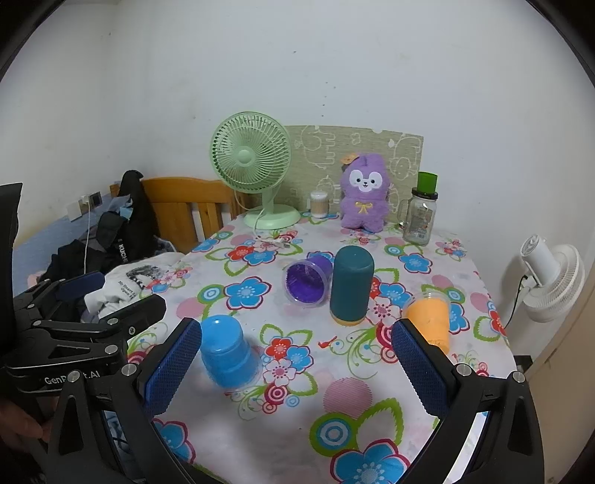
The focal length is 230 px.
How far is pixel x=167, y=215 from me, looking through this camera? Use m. 0.941 m.
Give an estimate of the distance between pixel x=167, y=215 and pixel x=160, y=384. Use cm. 106.1 cm.
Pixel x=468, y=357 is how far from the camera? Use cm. 24.6 cm.
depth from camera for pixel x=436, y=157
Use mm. 540 mm.
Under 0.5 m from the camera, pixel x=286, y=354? Yes.
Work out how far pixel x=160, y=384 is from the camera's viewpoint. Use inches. 2.5 in.
